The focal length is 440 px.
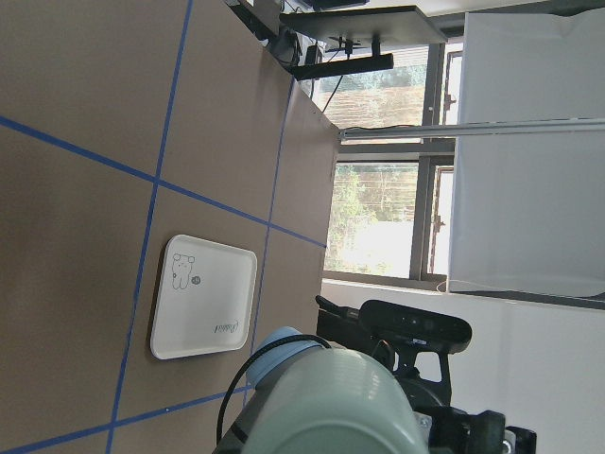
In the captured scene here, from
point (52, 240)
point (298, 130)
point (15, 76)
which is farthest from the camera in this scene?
point (298, 130)

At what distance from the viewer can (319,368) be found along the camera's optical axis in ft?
0.500

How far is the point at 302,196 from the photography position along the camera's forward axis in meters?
1.270

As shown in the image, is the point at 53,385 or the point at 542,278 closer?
the point at 53,385

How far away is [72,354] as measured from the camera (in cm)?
62.0

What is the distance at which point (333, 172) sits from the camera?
4.826 feet

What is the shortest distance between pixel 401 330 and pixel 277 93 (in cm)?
87.0

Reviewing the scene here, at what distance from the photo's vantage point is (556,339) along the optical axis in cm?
202.3

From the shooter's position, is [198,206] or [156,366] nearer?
[156,366]

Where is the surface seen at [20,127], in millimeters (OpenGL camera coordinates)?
(-345, 124, -534)

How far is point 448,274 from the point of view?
2.387 meters

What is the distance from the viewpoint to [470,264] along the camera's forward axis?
2334 millimetres

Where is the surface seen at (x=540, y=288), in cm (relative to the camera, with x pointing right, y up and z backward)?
(118.1, -29.4, -217.8)

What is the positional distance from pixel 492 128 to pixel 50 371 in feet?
4.165

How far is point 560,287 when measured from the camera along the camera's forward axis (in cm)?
214.3

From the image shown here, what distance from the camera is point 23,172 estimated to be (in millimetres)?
541

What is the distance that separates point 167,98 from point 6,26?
0.893 ft

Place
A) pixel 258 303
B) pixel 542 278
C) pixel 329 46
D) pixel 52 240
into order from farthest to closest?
pixel 542 278 > pixel 329 46 > pixel 258 303 > pixel 52 240

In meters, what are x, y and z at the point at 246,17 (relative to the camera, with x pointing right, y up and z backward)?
(-0.135, 0.507, -1.051)

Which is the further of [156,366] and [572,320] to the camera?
[572,320]

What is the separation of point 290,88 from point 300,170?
223 mm

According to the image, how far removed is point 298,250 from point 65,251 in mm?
735

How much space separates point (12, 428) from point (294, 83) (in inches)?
37.91
